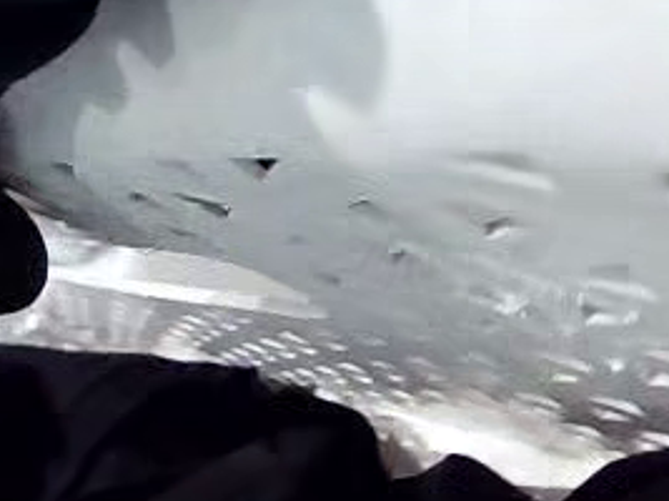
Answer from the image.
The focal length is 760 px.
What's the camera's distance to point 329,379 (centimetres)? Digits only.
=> 16.9
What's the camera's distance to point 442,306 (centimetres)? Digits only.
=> 10.1
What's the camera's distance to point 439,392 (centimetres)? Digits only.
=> 14.2
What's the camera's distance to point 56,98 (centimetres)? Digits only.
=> 8.5
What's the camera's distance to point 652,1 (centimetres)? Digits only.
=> 5.0
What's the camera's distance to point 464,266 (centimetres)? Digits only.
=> 8.6
